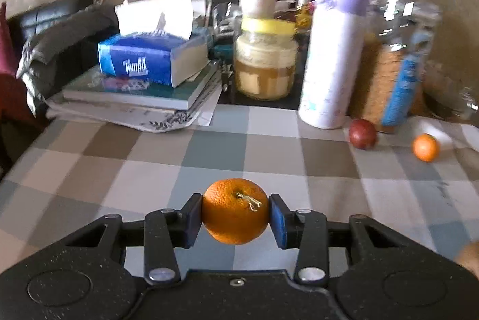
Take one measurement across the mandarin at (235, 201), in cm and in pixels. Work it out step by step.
Physical size ≈ 3.7 cm
Edge pixels: (235, 178), (235, 244)
Size in the image = 244 - 178 = 66 px
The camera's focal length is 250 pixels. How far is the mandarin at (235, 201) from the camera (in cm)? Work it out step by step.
Depth = focal length × physical size / size in the image = 250 × 3.7 / 66 = 14.0 cm
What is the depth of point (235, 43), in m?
0.379
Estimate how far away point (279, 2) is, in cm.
46.6
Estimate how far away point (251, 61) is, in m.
0.335
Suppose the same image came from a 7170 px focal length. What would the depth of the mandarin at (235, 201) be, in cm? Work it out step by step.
Depth = focal length × physical size / size in the image = 7170 × 3.7 / 66 = 402.0 cm
